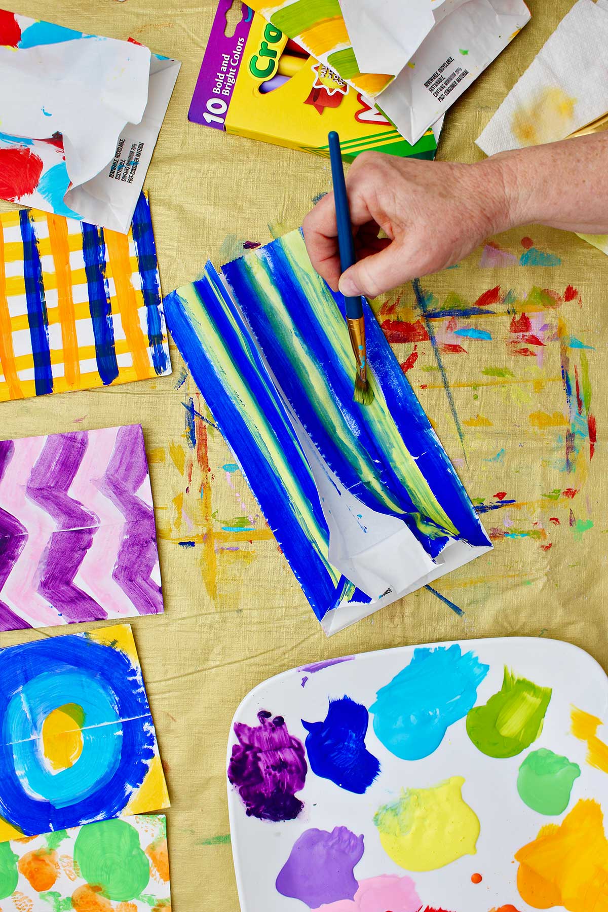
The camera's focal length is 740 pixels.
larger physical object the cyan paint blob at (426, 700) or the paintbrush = paintbrush
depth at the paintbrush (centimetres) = 45.5
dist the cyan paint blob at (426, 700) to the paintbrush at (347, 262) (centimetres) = 29.3
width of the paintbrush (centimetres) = 0.9
